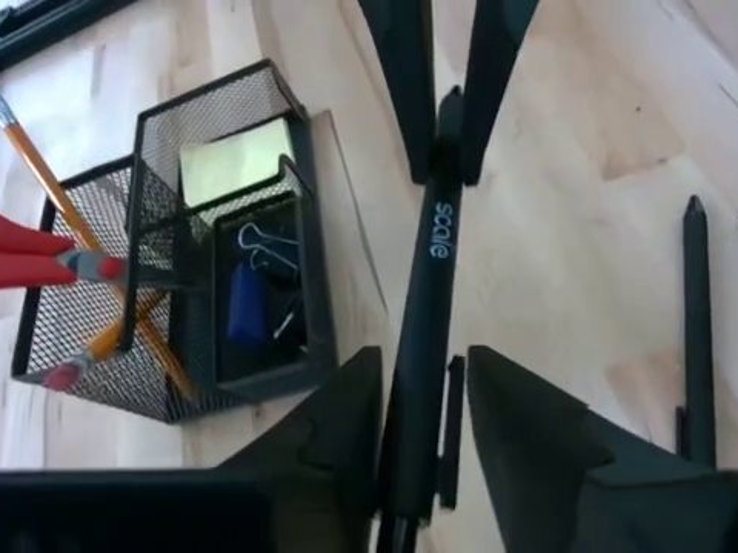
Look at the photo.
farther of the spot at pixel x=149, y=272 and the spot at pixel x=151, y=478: spot at pixel x=149, y=272
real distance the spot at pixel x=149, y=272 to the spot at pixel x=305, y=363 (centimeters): 9.0
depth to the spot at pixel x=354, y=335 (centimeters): 27.0
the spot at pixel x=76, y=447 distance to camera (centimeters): 29.8
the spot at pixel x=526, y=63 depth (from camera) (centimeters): 31.4
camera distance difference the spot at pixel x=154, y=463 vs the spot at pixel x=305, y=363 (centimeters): 3.8
